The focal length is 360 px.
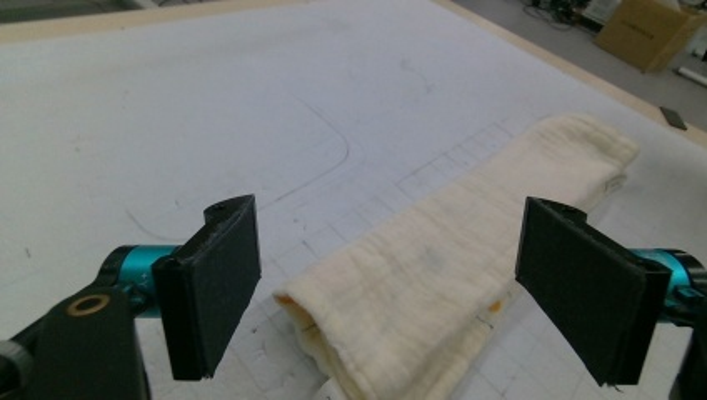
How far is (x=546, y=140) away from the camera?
0.932 ft

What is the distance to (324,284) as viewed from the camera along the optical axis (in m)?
0.15

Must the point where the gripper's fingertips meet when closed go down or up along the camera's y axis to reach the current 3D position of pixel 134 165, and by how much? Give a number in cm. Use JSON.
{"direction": "up", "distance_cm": 2.6}

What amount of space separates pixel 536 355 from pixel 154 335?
17.5 centimetres

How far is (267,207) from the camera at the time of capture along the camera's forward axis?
0.21 metres

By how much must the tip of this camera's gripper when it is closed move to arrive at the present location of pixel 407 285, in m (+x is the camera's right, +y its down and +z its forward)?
(0.016, 0.035, 0.060)

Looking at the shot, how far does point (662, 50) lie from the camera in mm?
2377

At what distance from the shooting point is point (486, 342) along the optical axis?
0.574 feet

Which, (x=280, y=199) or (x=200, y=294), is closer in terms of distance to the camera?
(x=200, y=294)

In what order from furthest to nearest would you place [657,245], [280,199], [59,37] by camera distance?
1. [59,37]
2. [657,245]
3. [280,199]

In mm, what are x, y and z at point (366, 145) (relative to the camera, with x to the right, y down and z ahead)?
(10, -38, 262)

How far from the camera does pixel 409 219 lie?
198mm

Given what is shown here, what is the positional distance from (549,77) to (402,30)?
0.583 ft

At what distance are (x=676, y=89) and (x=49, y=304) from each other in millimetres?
3371

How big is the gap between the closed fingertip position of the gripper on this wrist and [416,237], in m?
0.08

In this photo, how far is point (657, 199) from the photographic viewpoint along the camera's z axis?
293 mm

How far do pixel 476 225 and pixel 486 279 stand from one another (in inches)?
1.38

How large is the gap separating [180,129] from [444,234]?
0.587ft

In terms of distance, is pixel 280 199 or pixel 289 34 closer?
pixel 280 199

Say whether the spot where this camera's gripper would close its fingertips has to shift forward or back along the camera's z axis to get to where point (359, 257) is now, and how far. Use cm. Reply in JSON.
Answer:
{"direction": "forward", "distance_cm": 6.1}

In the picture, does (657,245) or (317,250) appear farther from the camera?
(657,245)

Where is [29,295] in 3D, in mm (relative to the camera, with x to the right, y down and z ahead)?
(-136, 41, 150)

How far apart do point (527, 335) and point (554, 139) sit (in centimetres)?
17.1

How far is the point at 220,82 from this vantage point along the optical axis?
0.28 meters

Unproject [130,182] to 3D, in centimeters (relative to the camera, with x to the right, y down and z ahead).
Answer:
(-12.3, -0.9, 19.9)

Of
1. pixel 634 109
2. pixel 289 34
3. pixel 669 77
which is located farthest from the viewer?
pixel 669 77

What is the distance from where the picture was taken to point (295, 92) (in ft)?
0.95
